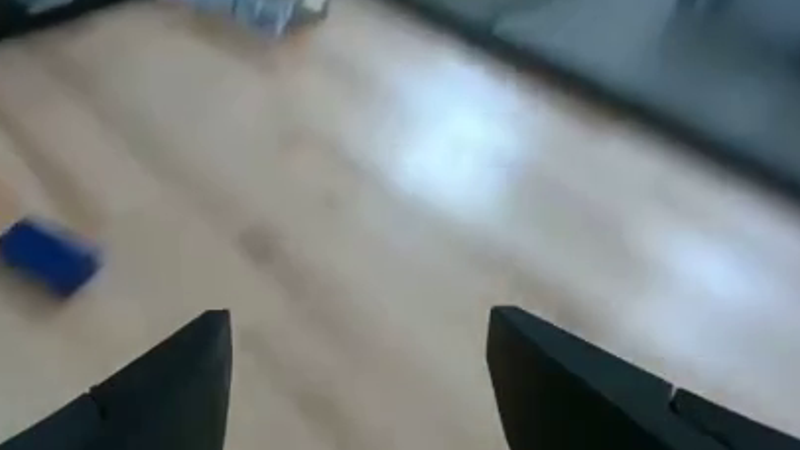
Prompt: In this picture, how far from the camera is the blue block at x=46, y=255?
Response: 399 mm

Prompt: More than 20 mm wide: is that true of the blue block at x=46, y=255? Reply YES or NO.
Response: YES

